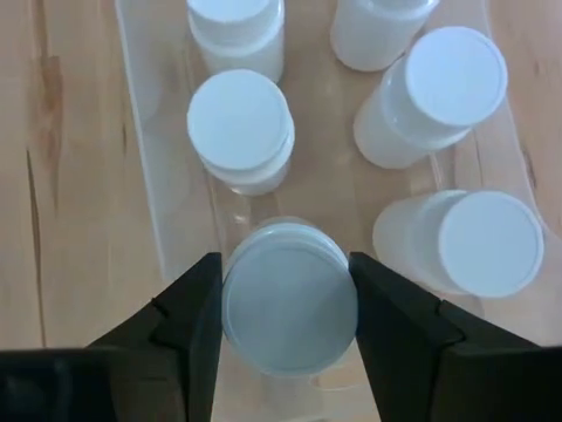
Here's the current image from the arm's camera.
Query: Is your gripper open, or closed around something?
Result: Closed around a bottle
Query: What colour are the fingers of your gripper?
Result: Your gripper's fingers are black.
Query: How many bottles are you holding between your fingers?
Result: You are holding one bottle.
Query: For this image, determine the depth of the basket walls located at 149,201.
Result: 202 millimetres
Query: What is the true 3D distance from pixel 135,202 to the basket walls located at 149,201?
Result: 8 millimetres
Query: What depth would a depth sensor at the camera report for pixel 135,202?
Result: 202 millimetres
